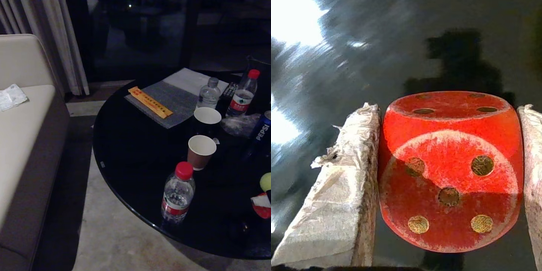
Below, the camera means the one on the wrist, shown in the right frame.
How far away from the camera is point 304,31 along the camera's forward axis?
7.07 inches

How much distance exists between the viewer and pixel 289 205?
0.209 m

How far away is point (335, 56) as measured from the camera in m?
0.180

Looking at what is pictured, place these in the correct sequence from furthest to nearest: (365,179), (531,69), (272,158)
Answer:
(272,158), (531,69), (365,179)

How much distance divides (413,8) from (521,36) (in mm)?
58

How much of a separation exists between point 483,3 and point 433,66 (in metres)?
0.041

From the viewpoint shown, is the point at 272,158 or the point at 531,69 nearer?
the point at 531,69

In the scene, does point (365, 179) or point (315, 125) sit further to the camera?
point (315, 125)

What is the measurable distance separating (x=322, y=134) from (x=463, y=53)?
3.75 inches

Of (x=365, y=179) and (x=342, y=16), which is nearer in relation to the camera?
(x=365, y=179)

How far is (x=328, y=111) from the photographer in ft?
0.620

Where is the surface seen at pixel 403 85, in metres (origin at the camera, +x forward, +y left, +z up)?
(0.178, 0.002, 0.028)

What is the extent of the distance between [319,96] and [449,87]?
0.076 m

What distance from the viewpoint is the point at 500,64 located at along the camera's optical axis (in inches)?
6.55

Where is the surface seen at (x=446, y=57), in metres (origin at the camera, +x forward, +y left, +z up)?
(0.170, -0.021, 0.042)

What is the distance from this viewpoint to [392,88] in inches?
7.05

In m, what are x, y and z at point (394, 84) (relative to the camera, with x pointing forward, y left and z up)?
(0.178, 0.006, 0.029)

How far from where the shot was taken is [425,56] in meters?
0.172

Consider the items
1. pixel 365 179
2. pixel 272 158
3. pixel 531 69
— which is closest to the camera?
pixel 365 179

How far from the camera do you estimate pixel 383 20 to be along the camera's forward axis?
17.1 cm

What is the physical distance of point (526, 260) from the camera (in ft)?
0.625

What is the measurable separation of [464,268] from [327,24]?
0.169m

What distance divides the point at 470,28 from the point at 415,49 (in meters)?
0.031
